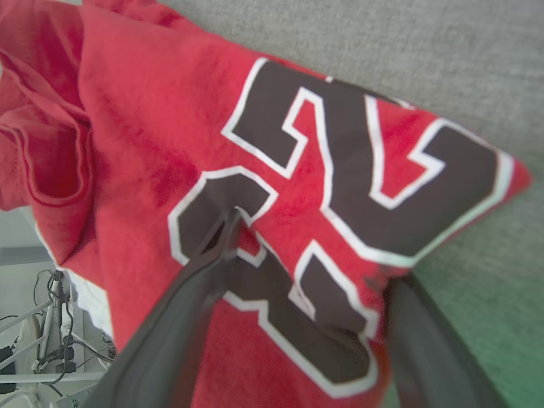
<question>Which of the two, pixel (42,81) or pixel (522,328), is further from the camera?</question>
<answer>pixel (42,81)</answer>
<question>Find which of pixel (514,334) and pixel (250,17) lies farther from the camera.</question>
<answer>pixel (250,17)</answer>
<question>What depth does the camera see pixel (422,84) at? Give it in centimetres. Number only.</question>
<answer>7.5</answer>
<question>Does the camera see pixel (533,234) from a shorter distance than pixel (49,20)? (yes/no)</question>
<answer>Yes.</answer>
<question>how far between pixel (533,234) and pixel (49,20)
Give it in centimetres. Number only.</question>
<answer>22.8</answer>
